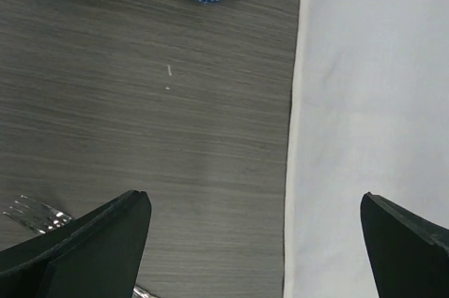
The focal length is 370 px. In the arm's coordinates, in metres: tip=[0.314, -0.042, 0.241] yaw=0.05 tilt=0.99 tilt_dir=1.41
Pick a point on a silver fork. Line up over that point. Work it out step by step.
Silver fork: at (33, 215)
Spot straight below the gripper: (188, 189)
Error right in the picture ~ -0.134 m
Error up in the picture ~ -0.021 m
Picture right, in the arm's axes = (cos(yaw), sin(yaw)) = (cos(0.05), sin(0.05)) = (0.999, 0.050)
Picture up, in the arm's axes = (-sin(yaw), cos(yaw)) = (-0.050, 0.999)
Move = error right * picture right + error up * picture up = -0.134 * (0.999, 0.050) + (-0.021) * (-0.050, 0.999) = (-0.133, -0.028) m
New position = tip + move = (0.314, -0.042) + (-0.133, -0.028) = (0.181, -0.070) m
Distance to move = sqrt((-0.133)**2 + (-0.028)**2) = 0.136 m
Lined up before the move (within 0.02 m)? 0.136 >= 0.02, so no
